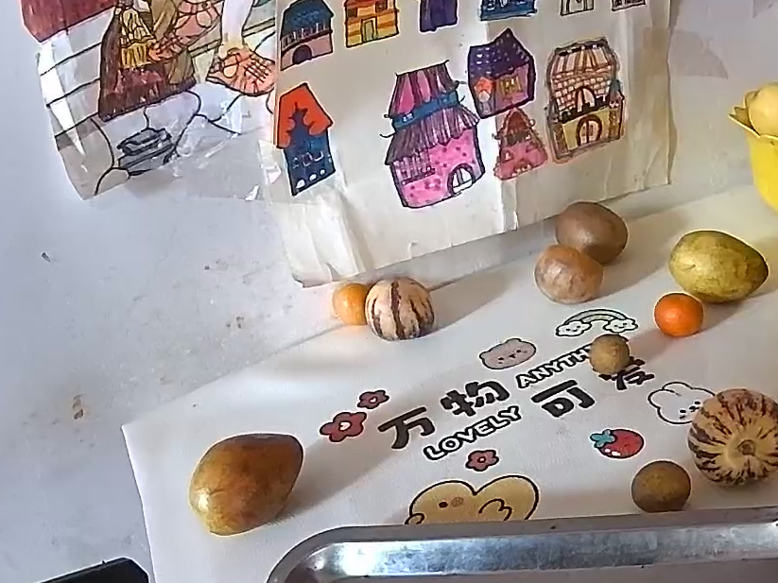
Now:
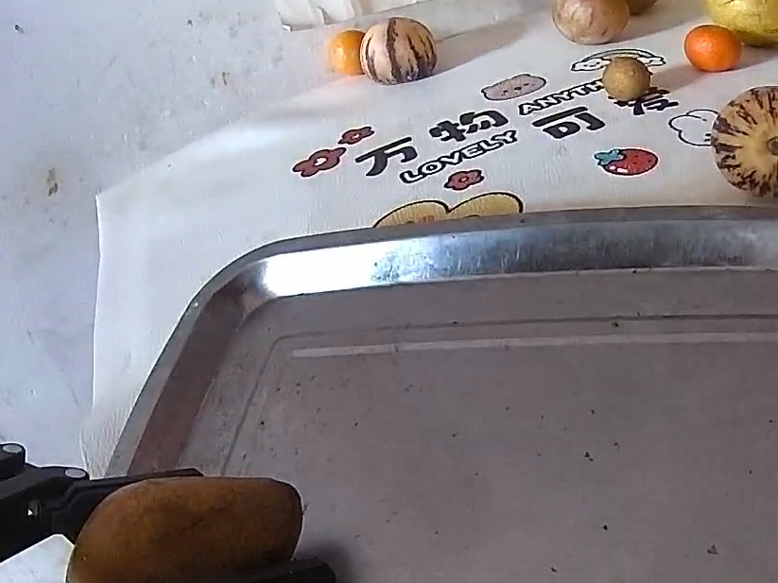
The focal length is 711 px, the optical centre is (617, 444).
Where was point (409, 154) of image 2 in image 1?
[427, 427]
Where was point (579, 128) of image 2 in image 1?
[573, 406]
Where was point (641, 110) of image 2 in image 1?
[623, 384]
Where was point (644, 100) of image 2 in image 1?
[624, 373]
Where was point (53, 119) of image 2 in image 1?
[80, 349]
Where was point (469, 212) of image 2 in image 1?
[493, 495]
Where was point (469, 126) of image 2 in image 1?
[475, 398]
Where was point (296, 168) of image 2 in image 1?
[323, 431]
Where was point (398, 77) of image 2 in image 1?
[401, 335]
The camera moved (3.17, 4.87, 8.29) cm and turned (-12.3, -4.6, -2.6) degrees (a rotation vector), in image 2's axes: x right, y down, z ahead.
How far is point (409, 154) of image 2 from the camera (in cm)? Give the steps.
Match in image 1: (427, 427)
Lens distortion: too large to triangulate
Depth ≈ 35.1 cm
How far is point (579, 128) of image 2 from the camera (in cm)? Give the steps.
Match in image 1: (573, 406)
Lens distortion: too large to triangulate
Depth ≈ 34.9 cm
